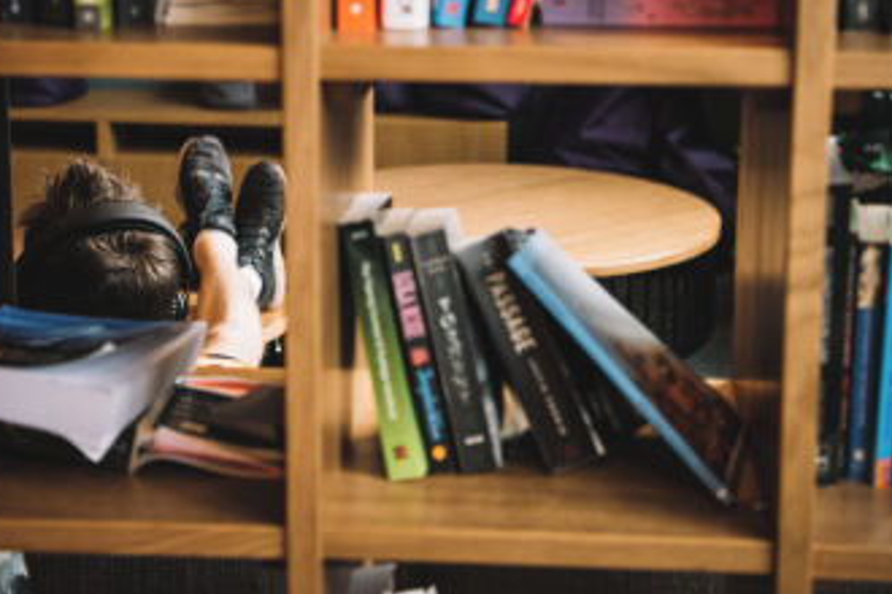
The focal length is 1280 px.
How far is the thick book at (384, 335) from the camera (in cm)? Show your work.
Edge pixels: (360, 221), (409, 480)
Real size ≈ 21.7 cm
Apparent size = √((409 - 360)² + (480 - 221)²) = 264 px
Depth = focal length · real size / apparent size = 1280 · 21.7 / 264 = 105.2 cm
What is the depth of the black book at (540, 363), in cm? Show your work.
Edge pixels: (481, 238), (577, 464)
Real size ≈ 20.5 cm
Apparent size = √((577 - 481)² + (464 - 238)²) = 246 px
Depth = focal length · real size / apparent size = 1280 · 20.5 / 246 = 106.7 cm
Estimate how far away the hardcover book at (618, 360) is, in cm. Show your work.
Edge pixels: (518, 229), (740, 471)
Real size ≈ 27.0 cm
Apparent size = √((740 - 518)² + (471 - 229)²) = 328 px
Depth = focal length · real size / apparent size = 1280 · 27.0 / 328 = 105.4 cm
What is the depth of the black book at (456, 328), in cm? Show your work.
Edge pixels: (432, 220), (487, 472)
Real size ≈ 21.3 cm
Apparent size = √((487 - 432)² + (472 - 220)²) = 258 px
Depth = focal length · real size / apparent size = 1280 · 21.3 / 258 = 105.7 cm
